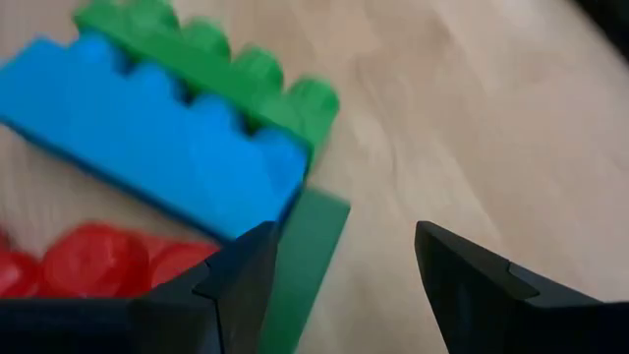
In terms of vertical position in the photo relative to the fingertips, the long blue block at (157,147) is further up.
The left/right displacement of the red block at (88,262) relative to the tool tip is 3.2 inches to the left.
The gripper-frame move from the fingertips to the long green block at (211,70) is 2.2 inches to the left, 2.0 inches up and 2.0 inches forward.
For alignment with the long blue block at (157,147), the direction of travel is left.
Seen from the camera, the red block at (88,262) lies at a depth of 3.9 inches.
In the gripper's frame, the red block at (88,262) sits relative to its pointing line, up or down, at 0.1 inches down.
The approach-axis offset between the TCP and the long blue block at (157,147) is 0.9 inches.
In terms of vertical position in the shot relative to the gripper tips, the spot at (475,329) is further down.
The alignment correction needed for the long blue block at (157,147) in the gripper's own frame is 2.8 inches to the left and 0.9 inches up.
